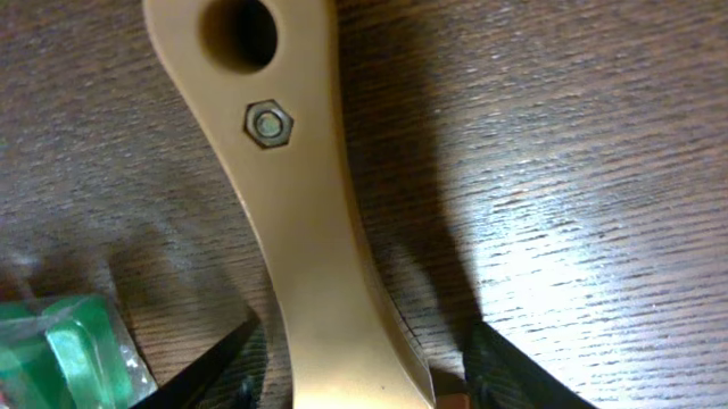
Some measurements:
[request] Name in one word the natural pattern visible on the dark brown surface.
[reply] Woodgrain
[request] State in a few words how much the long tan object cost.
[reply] Can't tell from the photo.
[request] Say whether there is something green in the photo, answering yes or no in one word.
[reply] Yes
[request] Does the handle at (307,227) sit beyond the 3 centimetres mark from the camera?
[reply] Yes.
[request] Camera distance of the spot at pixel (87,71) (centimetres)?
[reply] 6.8
